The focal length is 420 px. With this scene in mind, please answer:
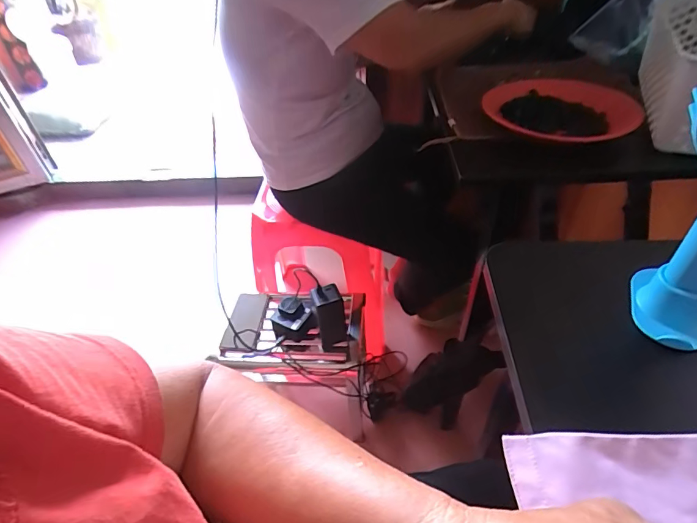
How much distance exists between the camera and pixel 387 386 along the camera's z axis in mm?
1156

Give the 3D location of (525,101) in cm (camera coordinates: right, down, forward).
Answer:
(26.3, -23.7, 63.0)

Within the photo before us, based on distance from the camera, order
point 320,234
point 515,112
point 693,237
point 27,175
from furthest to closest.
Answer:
point 27,175
point 320,234
point 515,112
point 693,237

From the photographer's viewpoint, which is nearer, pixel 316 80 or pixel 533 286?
pixel 533 286

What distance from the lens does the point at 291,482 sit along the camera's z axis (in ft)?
0.769

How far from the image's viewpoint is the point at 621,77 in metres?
0.702

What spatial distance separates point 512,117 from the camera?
0.611 meters

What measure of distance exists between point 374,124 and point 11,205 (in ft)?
5.830

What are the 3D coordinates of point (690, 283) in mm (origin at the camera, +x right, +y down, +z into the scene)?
(255, 16, 316)

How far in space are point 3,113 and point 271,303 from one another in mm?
1383

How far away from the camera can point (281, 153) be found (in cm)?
83.6

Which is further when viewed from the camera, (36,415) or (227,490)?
(227,490)

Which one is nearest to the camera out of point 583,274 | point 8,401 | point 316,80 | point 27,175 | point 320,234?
point 8,401

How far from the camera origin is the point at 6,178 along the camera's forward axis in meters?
1.717

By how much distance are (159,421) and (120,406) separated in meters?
0.030

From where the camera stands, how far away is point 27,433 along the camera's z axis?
0.161 meters

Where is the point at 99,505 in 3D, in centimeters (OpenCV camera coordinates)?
(-10.0, 9.8, 17.1)

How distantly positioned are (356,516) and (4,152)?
2.017 metres

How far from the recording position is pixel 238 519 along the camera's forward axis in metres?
0.255

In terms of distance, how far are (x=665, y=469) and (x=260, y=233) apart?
0.844 m

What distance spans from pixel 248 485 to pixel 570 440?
0.657 ft

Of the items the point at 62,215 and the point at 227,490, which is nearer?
the point at 227,490

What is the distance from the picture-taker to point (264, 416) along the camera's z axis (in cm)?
27.2
